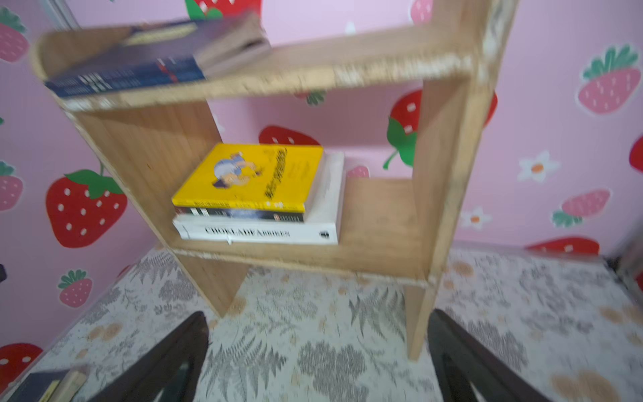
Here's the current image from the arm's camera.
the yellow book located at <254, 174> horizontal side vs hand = left
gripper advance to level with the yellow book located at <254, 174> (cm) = 28
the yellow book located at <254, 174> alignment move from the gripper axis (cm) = left by 10, then down by 5
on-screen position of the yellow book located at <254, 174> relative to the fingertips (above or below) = above
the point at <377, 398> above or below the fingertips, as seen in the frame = below
